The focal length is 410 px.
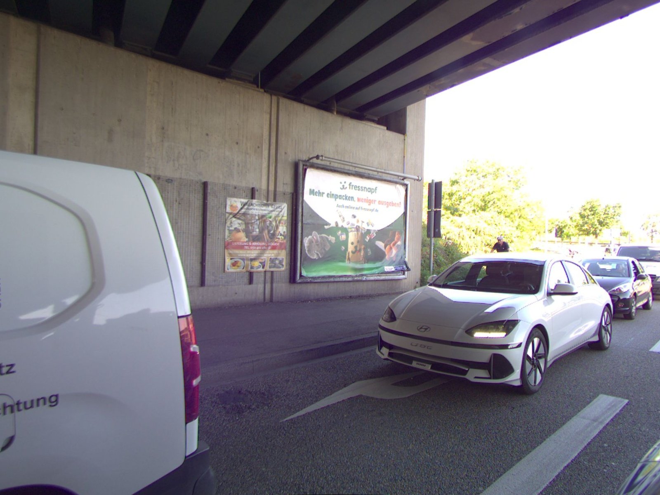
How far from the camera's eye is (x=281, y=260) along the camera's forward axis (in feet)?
30.4

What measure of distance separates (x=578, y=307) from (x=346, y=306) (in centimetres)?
459

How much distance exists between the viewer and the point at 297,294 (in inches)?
377

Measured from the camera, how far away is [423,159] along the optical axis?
12.3m

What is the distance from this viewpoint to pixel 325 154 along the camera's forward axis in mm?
9158

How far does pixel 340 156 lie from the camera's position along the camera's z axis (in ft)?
33.9

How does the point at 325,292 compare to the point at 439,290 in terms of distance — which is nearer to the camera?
the point at 439,290

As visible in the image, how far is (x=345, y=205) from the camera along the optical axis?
10.3m

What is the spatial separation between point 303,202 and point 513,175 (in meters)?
60.0

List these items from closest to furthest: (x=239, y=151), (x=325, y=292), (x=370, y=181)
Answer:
(x=239, y=151) < (x=325, y=292) < (x=370, y=181)

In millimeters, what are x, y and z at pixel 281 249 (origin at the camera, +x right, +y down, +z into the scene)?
(-1092, 50, 9276)

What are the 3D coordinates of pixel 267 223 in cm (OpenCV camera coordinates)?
(-136, -50, 901)

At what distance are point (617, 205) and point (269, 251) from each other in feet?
179

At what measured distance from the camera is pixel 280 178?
9215mm

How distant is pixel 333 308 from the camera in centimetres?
859

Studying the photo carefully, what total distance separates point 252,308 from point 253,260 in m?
1.06

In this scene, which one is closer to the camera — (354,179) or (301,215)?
(301,215)

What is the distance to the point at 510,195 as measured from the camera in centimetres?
5500

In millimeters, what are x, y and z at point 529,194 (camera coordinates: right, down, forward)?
(29531, -7507, 59975)

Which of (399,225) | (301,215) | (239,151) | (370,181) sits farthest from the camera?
(399,225)

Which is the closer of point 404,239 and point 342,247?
point 342,247

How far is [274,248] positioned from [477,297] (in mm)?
5299

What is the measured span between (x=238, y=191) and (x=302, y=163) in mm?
1662
